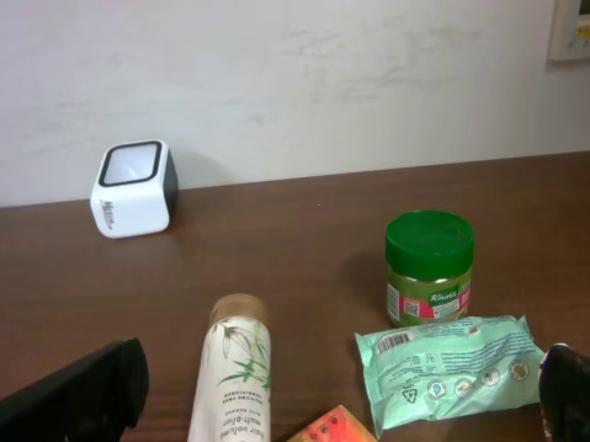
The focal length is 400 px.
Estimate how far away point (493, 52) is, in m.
0.533
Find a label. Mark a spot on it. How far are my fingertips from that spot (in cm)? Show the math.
Where the fingertips would meet: at (331, 367), depth ≈ 9.5 cm
Label: at (230, 417), depth ≈ 22.1 cm
Forward = object depth − fingertip depth = 22.1 − 9.5 = 12.6 cm
Right of the fingertips ≈ -5.6 cm
Down from the fingertips ≈ 7.5 cm
Straight-line distance = √(forward² + right² + down²) = √(12.6² + (-5.6)² + 7.5²) = 15.7 cm
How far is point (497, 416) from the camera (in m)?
0.255
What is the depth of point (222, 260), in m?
0.448
